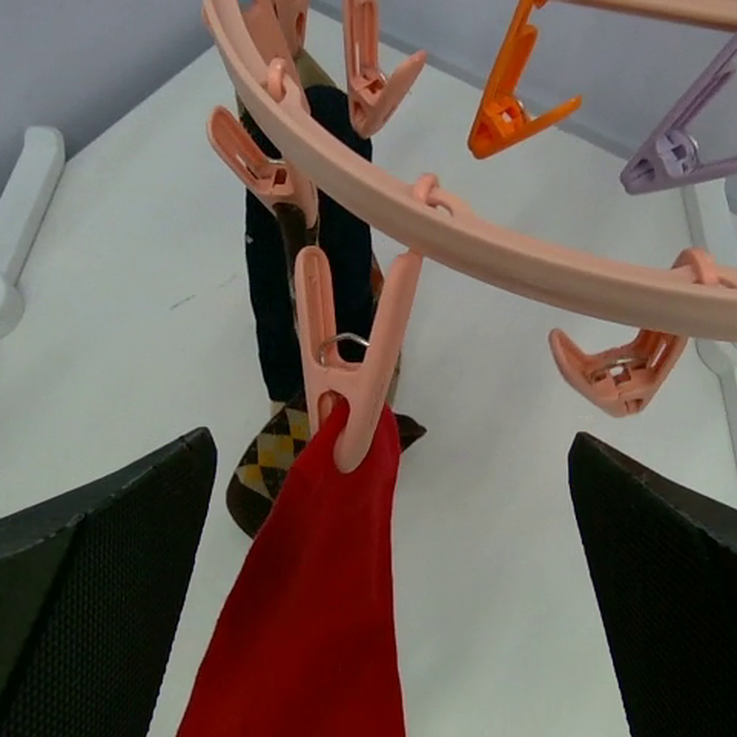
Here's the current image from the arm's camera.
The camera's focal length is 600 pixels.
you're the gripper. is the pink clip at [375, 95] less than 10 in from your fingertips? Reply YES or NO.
YES
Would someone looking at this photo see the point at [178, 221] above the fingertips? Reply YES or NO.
YES
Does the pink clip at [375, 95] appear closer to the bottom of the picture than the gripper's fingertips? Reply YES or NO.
NO
